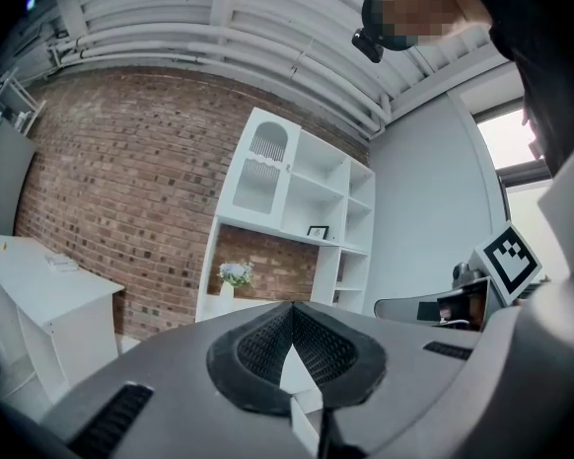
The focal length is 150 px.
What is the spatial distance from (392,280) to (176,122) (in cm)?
203.6

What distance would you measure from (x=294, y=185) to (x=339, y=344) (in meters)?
0.888

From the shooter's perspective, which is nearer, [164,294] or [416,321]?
[416,321]

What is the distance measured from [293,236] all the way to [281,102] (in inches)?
49.33

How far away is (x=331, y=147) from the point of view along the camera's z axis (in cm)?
88.8

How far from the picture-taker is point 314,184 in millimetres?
828

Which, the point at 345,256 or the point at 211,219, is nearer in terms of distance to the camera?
the point at 211,219

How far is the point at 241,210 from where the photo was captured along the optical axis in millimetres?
632

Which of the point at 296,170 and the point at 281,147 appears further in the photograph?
the point at 296,170

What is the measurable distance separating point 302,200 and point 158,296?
3.707 ft

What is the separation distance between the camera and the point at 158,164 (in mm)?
731

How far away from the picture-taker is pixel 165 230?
2.449ft

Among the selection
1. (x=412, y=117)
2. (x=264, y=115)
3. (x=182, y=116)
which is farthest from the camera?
(x=412, y=117)

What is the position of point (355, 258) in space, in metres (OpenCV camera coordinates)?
(0.509, 0.215, 1.037)

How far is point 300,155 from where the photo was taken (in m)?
1.028

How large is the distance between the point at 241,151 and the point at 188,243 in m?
0.607

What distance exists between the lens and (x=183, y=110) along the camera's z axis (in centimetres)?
78.8

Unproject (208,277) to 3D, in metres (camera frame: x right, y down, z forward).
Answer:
(-0.451, 0.280, 0.782)

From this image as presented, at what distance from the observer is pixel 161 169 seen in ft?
2.431

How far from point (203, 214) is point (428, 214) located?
1566mm

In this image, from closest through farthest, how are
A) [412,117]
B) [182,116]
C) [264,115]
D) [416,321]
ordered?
[416,321] → [264,115] → [182,116] → [412,117]

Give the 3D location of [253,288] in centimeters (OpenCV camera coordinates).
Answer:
(-21.7, 39.0, 93.0)

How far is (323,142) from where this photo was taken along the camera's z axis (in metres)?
0.860
